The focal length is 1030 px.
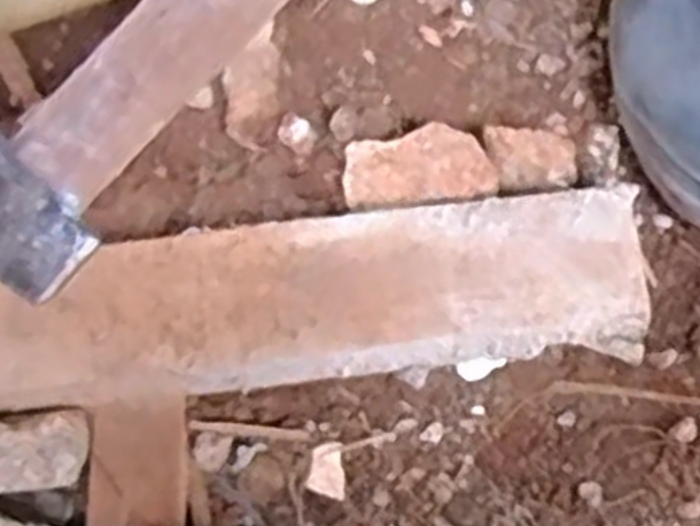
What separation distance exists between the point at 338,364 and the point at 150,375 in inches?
2.73

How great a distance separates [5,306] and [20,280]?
5.3 cm

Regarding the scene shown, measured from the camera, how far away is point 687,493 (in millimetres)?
385

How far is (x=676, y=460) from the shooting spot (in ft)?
1.28

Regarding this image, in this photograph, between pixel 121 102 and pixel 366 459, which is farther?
pixel 366 459

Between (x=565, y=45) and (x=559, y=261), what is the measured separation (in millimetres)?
120

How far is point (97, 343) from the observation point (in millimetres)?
387

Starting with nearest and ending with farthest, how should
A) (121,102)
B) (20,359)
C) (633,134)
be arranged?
(121,102)
(20,359)
(633,134)

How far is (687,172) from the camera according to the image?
0.39 meters

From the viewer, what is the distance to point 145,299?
15.52 inches

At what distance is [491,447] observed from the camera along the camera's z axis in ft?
1.31

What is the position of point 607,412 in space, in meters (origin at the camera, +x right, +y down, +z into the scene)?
(0.102, 0.059, 0.400)

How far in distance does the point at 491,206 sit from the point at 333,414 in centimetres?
10.3

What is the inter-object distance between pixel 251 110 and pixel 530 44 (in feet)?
0.41

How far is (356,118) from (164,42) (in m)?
0.11

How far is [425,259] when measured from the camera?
393mm

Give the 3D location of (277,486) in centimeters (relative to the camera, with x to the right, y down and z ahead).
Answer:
(-2.8, 8.7, 40.0)

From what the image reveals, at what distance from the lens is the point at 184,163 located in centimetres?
44.7

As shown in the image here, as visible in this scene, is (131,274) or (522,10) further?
(522,10)

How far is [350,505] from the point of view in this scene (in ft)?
1.31

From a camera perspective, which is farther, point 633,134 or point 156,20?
point 633,134

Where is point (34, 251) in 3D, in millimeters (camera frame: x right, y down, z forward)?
(-103, -3, 350)

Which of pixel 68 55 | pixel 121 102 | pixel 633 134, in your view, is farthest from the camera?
pixel 68 55
